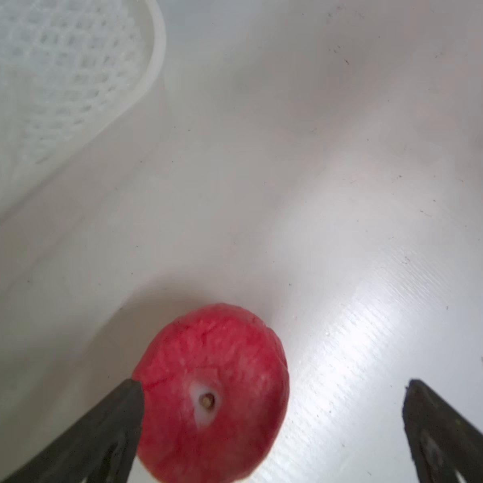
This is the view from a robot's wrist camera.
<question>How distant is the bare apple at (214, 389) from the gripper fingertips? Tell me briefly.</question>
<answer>Approximately 34 mm.</answer>
